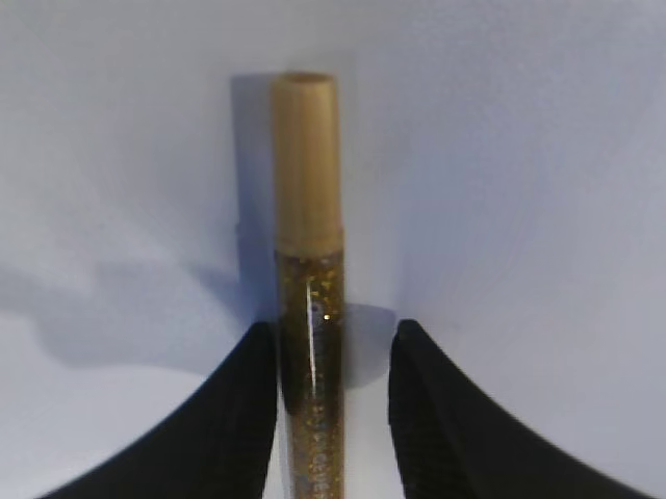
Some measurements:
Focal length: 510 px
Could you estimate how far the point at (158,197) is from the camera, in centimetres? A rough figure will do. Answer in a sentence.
The point at (158,197) lies at roughly 10 centimeters from the camera.
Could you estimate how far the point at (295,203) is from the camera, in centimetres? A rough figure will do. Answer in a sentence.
The point at (295,203) lies at roughly 10 centimeters from the camera.
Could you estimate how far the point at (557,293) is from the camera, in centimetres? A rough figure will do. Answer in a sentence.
The point at (557,293) lies at roughly 12 centimeters from the camera.
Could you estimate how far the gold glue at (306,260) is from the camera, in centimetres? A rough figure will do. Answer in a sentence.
The gold glue at (306,260) lies at roughly 10 centimeters from the camera.
